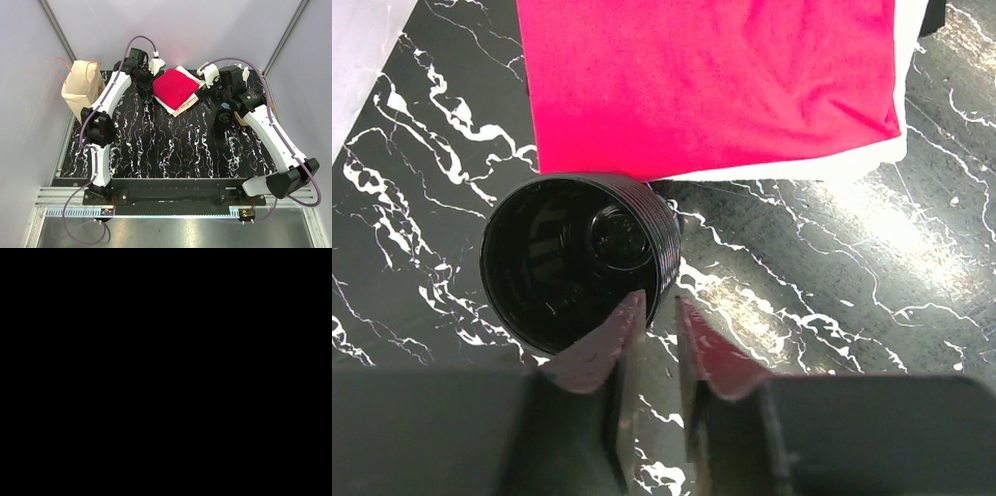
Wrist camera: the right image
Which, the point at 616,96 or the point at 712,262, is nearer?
the point at 616,96

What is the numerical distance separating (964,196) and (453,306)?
421 mm

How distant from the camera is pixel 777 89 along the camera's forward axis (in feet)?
0.77

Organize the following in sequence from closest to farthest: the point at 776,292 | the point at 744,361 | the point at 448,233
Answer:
the point at 744,361 < the point at 776,292 < the point at 448,233

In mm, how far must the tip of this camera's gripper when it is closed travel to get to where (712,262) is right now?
175

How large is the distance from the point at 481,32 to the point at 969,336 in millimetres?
440

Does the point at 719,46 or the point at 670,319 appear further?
the point at 670,319

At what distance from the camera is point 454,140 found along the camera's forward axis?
33.6 cm

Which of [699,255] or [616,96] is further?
[699,255]

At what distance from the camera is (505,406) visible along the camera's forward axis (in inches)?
1.24

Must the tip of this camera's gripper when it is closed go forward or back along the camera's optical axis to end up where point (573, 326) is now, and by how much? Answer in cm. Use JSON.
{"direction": "forward", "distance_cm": 5.4}

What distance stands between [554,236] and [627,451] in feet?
0.54

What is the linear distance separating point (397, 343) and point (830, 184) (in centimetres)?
41.4

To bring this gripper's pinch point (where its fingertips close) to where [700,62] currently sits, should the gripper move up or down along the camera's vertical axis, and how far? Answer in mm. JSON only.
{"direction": "up", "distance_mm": 130}

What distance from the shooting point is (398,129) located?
342 mm

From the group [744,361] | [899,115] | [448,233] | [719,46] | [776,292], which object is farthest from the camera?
[448,233]

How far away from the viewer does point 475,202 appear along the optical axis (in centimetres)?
34.3

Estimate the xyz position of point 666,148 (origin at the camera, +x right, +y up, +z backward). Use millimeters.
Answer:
(1, 64, -250)

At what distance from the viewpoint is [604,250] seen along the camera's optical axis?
266 millimetres

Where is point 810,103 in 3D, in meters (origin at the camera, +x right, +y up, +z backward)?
(0.086, 0.087, -0.237)

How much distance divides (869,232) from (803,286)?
6.2 cm

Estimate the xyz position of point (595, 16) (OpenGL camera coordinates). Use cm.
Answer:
(-4.2, 14.2, -24.1)

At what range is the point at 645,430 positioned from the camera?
1.177 feet

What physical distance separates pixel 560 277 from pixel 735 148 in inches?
5.11

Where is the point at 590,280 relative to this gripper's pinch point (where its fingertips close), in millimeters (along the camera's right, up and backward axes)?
(-44, 2, -97)

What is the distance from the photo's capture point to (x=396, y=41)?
1.076 ft

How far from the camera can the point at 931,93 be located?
0.27 metres
